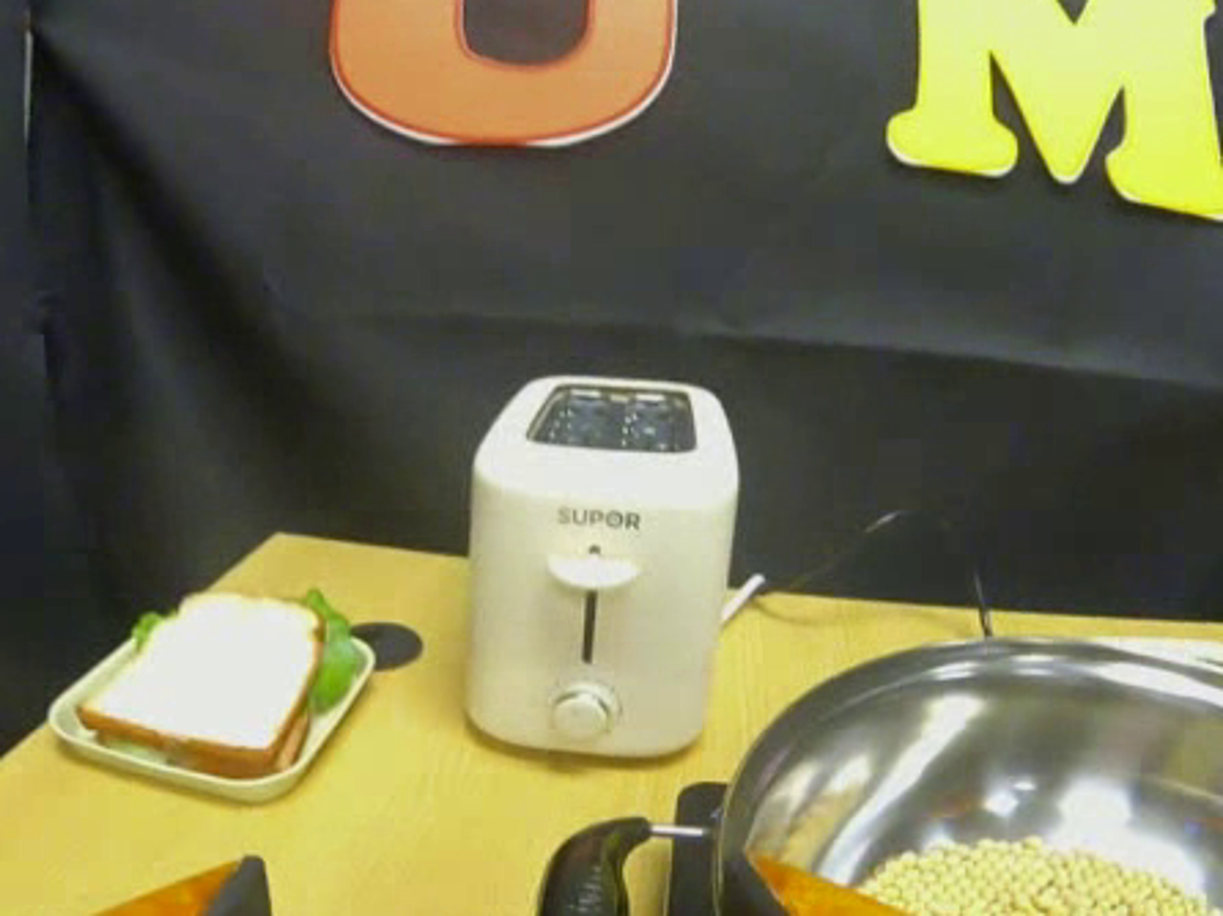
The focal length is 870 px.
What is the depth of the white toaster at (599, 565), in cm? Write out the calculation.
Real size ≈ 11.4 cm
Endpoints: (471, 554), (727, 577)
Size in the image = √((727 − 471)² + (577 − 554)²) = 257 px
Distance from the camera = focal length × real size ÷ size in the image = 870 × 11.4 ÷ 257 = 38.6 cm
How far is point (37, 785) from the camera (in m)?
0.348
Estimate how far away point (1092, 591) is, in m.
0.669
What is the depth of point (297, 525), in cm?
73.4
